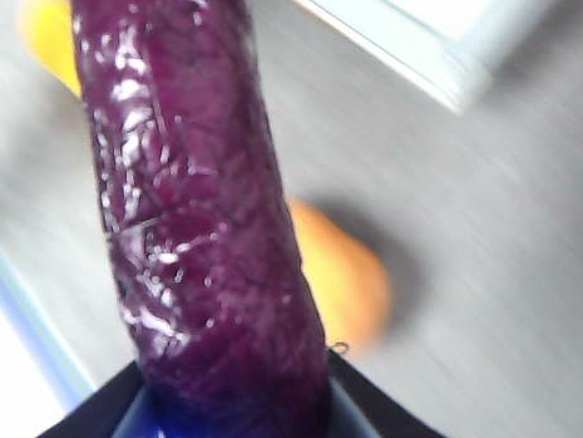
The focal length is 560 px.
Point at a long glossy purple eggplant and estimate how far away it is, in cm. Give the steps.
Position in the image: (221, 316)
Edge pixels: (107, 240), (283, 201)
Span in pixels = √((283 − 107)² + (240 − 201)²) = 180 px
Real span ≈ 3.2 cm
Depth = focal length × real span ÷ span in pixels = 560 × 3.2 ÷ 180 = 10.0 cm
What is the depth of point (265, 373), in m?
0.10
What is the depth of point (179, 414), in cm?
10.5
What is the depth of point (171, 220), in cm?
9.5
